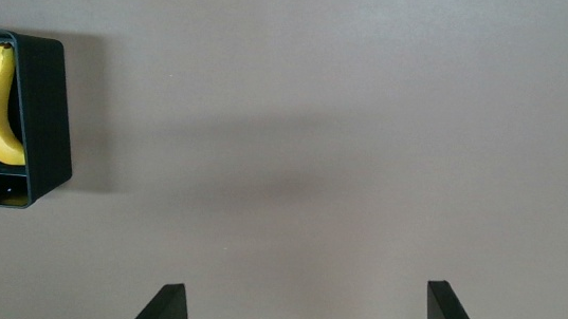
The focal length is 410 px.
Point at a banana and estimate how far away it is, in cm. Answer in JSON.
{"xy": [8, 150], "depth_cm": 60.8}
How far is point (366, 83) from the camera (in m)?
0.606
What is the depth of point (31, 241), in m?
0.687
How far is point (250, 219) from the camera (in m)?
0.660
